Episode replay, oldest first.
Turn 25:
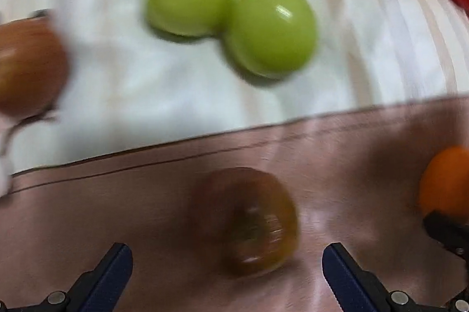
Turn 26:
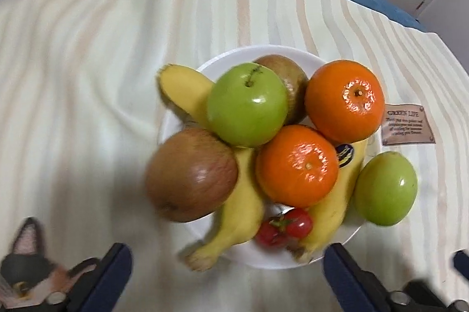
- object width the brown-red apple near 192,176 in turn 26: 5.8 centimetres.
